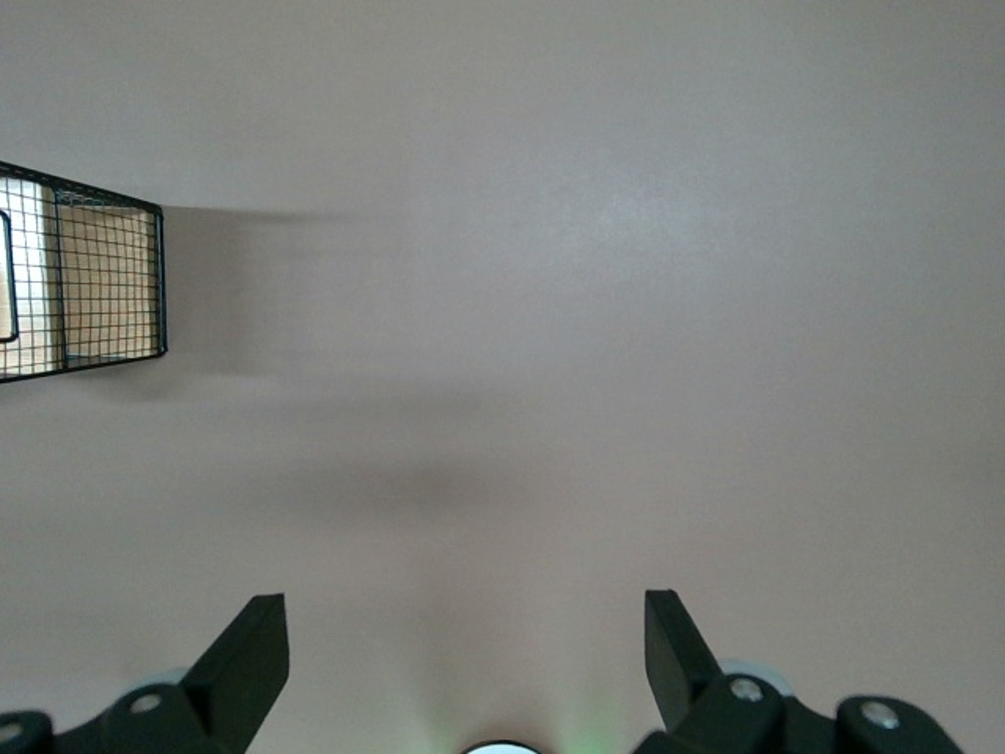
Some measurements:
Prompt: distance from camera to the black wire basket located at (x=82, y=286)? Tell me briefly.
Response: Somewhere near 22.0 inches.

